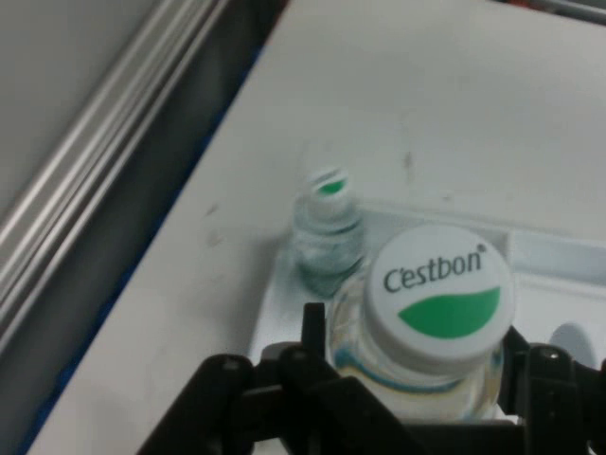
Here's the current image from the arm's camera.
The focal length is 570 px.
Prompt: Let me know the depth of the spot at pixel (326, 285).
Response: 0.492 meters.

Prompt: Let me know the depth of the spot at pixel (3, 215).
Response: 0.667 meters.

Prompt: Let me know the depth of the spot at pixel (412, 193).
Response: 0.612 meters.

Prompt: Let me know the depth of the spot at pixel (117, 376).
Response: 0.535 meters.

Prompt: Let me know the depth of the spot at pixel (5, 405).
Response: 0.702 meters.

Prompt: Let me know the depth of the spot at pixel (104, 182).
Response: 0.729 meters.

